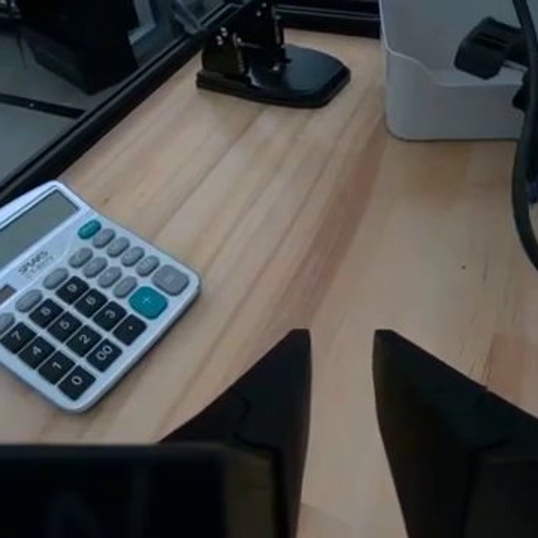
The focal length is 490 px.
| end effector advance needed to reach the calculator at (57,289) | 19.8 centimeters |
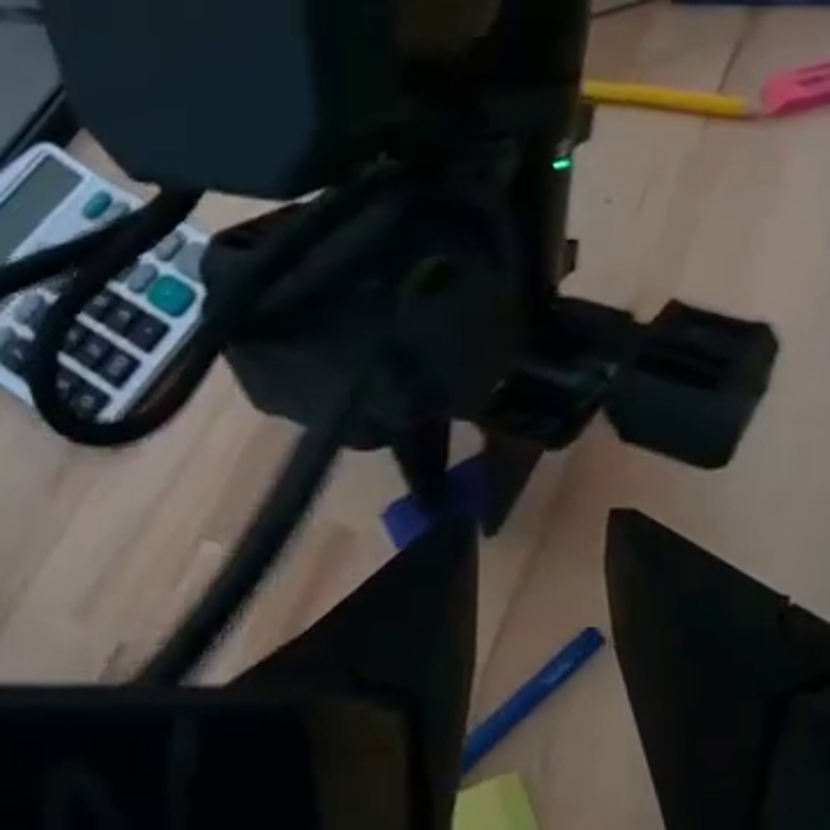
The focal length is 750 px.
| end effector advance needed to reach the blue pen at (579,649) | 11.6 centimeters |
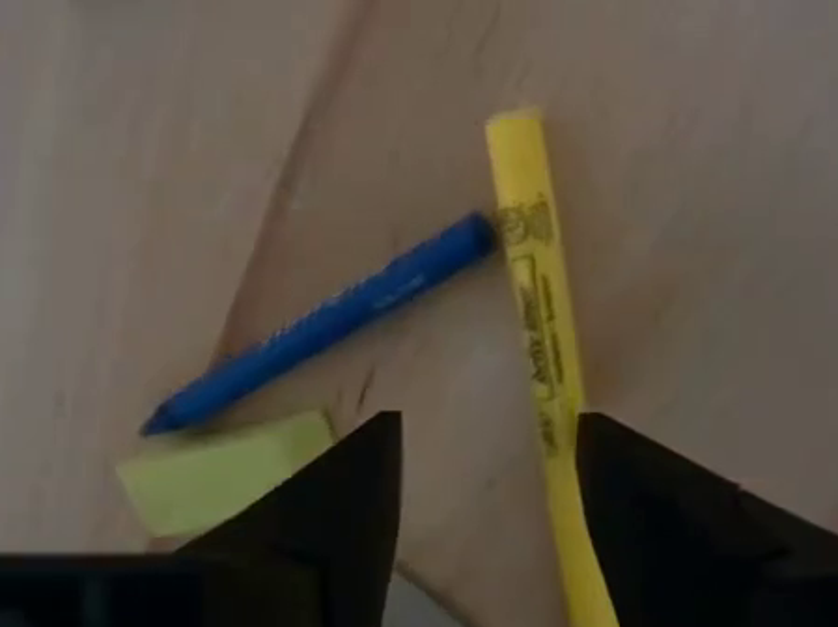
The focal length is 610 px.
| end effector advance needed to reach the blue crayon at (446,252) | 0.9 centimeters |
